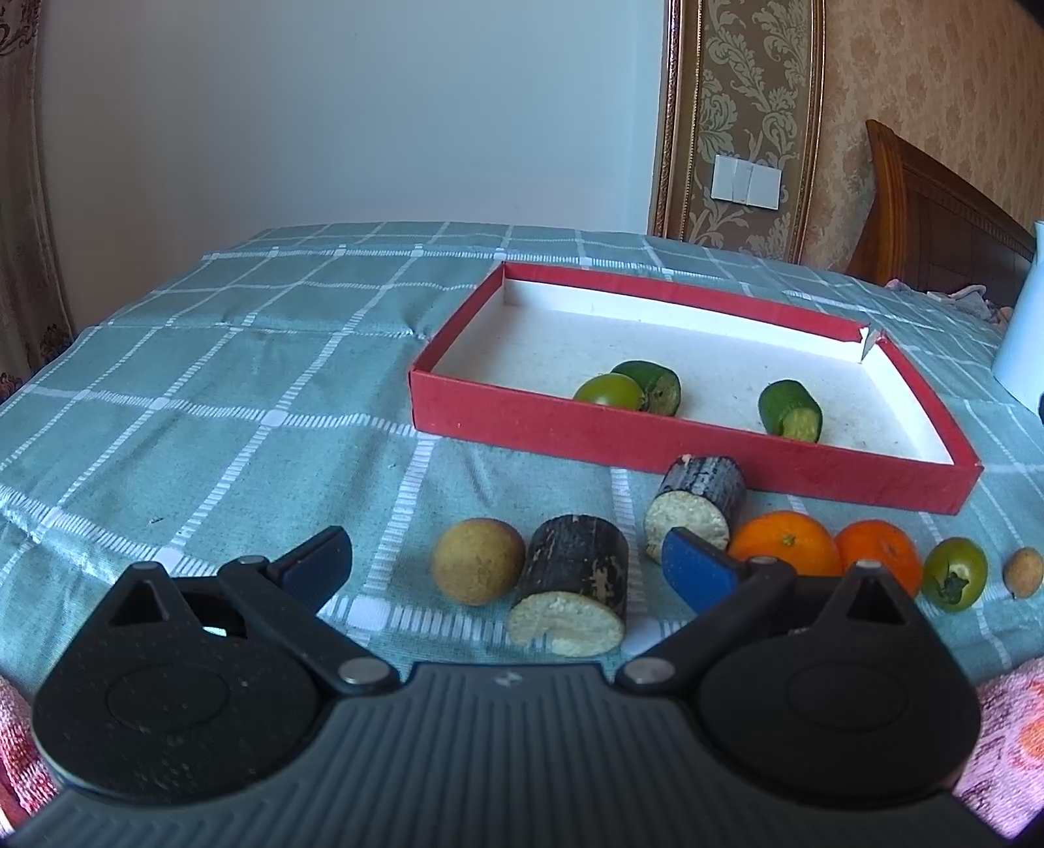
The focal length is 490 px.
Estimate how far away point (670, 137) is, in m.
0.72
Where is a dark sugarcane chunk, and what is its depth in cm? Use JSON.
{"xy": [574, 572], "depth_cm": 13.0}
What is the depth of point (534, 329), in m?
0.34
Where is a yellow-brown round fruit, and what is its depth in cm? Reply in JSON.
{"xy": [476, 560], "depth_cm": 14.4}
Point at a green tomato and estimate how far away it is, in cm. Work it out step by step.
Position in the image: (607, 390)
Edges: (583, 384), (643, 395)
Size in the image = sqrt((643 - 583)**2 + (395 - 384)**2) = 61 px
Physical size ~ 2.8 cm
Depth = focal length * physical size / size in the image = 490 * 2.8 / 61 = 22.5 cm
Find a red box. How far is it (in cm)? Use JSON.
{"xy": [708, 331], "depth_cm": 34.9}
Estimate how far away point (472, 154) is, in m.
0.77
